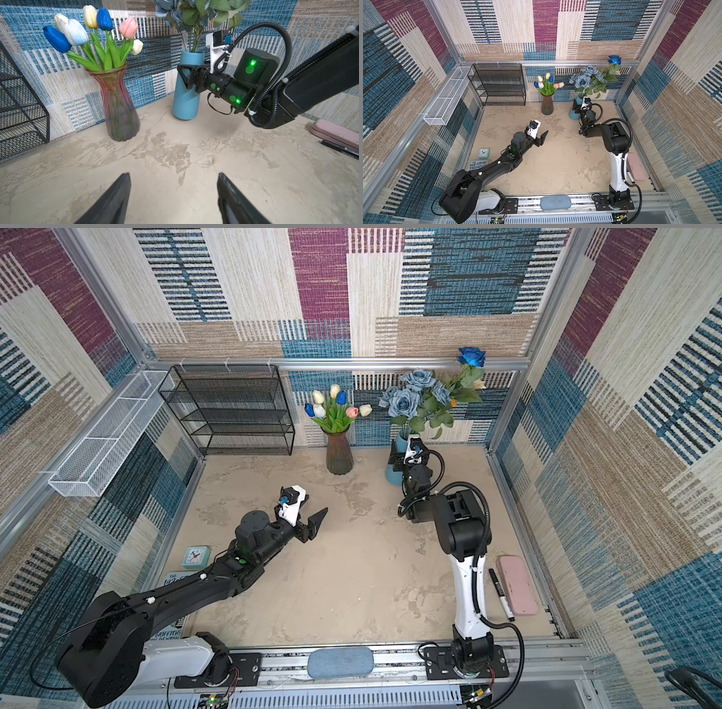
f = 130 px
**Question:** Give me the fingertip distance to the blue vase near column 186, row 105. Tell me briefly.
**Answer:** About 35.6cm straight-line.

